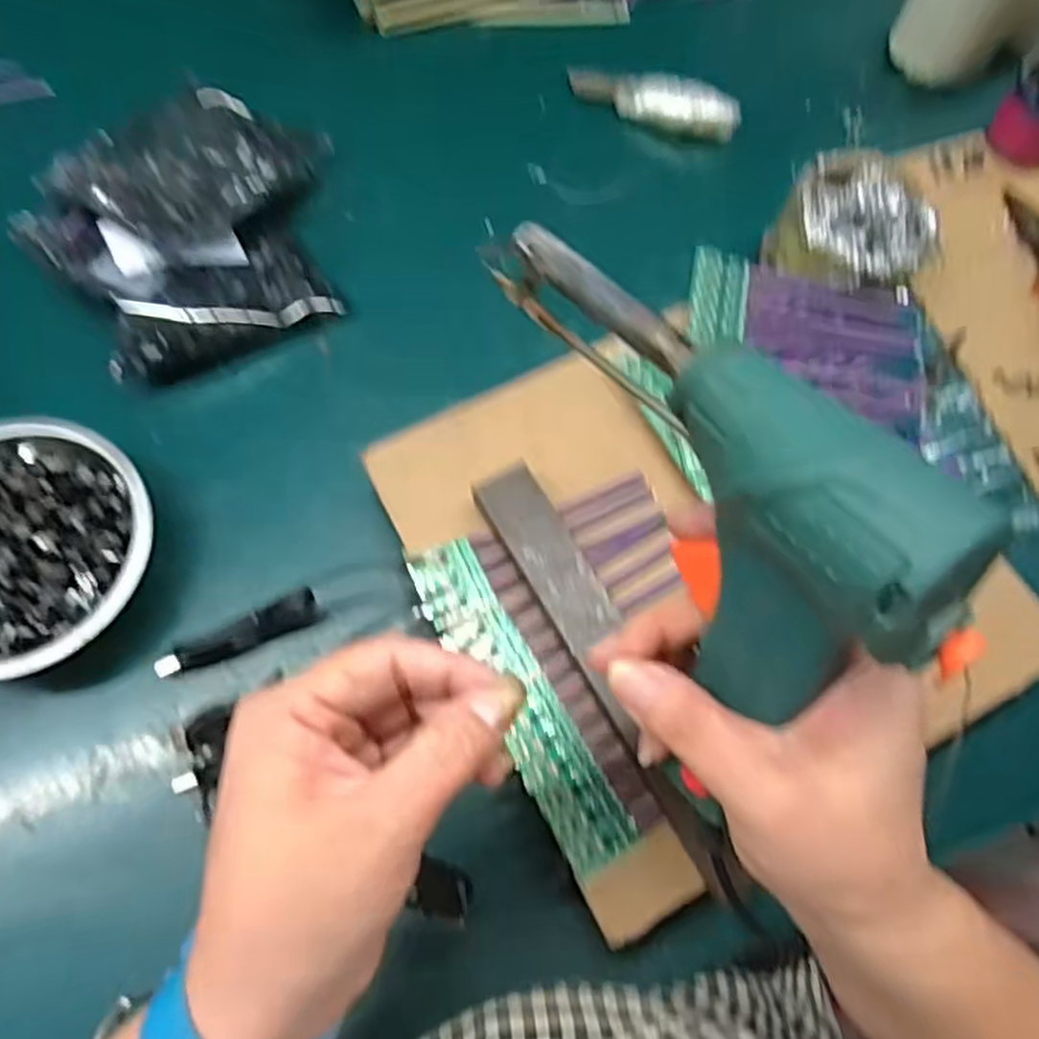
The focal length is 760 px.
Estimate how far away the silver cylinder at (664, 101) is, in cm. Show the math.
Edges: (567, 80), (741, 120)
Actual size ≈ 12.2 cm
Size in pixels = sqrt((741 - 567)^2 + (120 - 80)^2) = 179 px
Depth = focal length * actual size / size in pixels = 760 * 12.2 / 179 = 51.8 cm
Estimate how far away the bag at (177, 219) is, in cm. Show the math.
Edges: (54, 274), (325, 139)
Actual size ≈ 18.1 cm
Size in pixels = sqrt((325 - 54)^2 + (274 - 139)^2) = 303 px
Depth = focal length * actual size / size in pixels = 760 * 18.1 / 303 = 45.4 cm
